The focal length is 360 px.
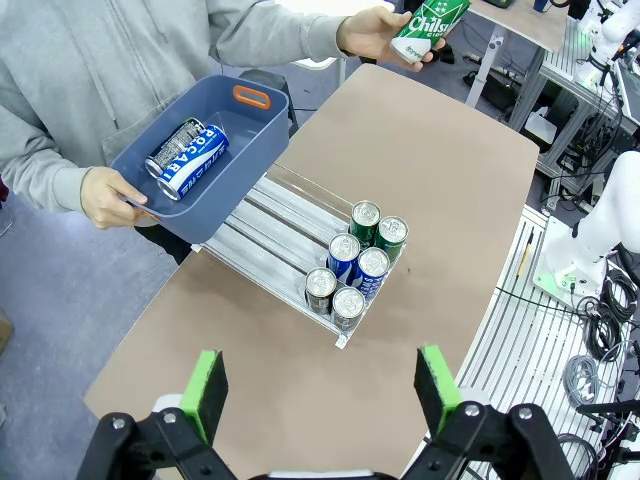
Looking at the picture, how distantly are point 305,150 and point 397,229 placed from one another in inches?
14.45

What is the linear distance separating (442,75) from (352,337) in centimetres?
237.4

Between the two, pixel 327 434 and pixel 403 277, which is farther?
pixel 403 277

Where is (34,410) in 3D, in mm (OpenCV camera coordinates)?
(-1492, 872, 1281)

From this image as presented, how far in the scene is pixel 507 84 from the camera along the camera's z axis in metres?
2.318

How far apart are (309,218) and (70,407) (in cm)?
157.9

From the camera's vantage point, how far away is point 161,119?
53.9 centimetres

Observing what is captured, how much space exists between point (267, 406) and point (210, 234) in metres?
0.331

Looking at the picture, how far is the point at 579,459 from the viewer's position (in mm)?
634

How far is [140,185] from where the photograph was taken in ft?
1.831

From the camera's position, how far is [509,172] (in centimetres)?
85.2

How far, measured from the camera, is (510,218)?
79.0 centimetres

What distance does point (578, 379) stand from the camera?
0.727m

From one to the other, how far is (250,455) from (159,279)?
1292mm

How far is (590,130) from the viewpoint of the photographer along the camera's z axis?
173.5cm

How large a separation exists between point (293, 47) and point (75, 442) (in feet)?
6.093

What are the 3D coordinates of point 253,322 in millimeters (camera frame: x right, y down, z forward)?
(-133, 155, 677)

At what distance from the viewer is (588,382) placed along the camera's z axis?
718 mm

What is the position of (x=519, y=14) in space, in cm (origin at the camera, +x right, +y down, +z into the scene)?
(95.9, -110.7, 131.0)

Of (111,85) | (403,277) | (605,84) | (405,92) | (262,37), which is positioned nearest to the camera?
(111,85)

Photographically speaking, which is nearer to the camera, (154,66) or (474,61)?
(154,66)

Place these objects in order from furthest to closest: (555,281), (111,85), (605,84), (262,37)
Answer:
1. (605,84)
2. (555,281)
3. (262,37)
4. (111,85)

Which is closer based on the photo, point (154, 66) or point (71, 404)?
point (154, 66)
